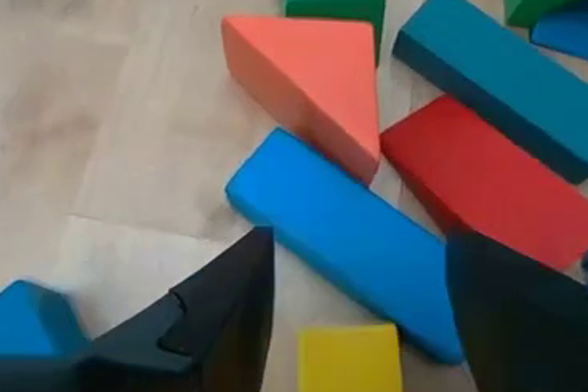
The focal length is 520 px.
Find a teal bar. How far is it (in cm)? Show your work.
Location: (511, 79)
Edge pixels: (486, 119), (537, 49)
Size in the image = sqrt((537 - 486)^2 + (119 - 49)^2) = 87 px
Actual size: about 2.7 cm
Depth = focal length * actual size / size in the image = 520 * 2.7 / 87 = 16.1 cm
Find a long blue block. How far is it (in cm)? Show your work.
Location: (346, 244)
Edge pixels: (334, 285), (391, 206)
Size in the image = sqrt((391 - 334)^2 + (285 - 206)^2) = 97 px
Actual size: about 2.6 cm
Depth = focal length * actual size / size in the image = 520 * 2.6 / 97 = 13.9 cm
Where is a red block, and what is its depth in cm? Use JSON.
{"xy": [497, 184], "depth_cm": 14.3}
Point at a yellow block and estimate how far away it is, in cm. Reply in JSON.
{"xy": [353, 388], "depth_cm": 12.1}
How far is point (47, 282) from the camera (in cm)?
13.9
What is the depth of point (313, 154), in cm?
14.1
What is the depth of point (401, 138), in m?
0.157
